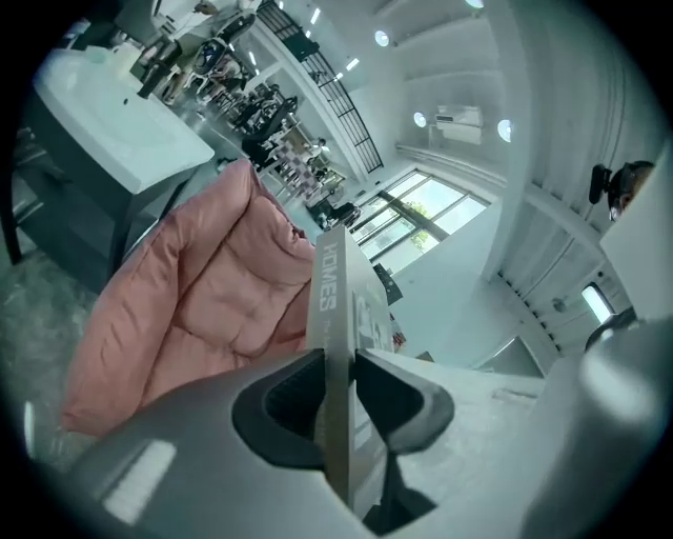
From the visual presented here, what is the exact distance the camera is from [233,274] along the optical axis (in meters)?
0.474

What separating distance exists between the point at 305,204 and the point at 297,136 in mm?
2602

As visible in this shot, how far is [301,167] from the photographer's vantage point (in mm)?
1448

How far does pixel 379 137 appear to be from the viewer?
5.012m

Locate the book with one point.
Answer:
(340, 305)

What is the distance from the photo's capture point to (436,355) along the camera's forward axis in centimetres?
228.0

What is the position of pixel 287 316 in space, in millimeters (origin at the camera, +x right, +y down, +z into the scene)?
(-197, 177, 600)

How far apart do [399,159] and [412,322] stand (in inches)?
251.45

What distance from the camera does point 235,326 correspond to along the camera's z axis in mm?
487

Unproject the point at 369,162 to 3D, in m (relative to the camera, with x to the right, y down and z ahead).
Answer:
(1.298, -4.429, 5.698)

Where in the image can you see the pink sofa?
(189,305)

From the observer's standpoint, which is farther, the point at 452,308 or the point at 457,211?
the point at 457,211

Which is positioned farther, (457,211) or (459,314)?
(457,211)

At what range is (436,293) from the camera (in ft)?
9.148

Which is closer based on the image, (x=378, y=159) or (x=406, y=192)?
(x=406, y=192)

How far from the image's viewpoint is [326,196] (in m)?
5.519

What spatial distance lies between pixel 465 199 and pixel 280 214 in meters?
5.301

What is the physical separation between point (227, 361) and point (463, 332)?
10.410 feet

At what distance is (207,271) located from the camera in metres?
0.405
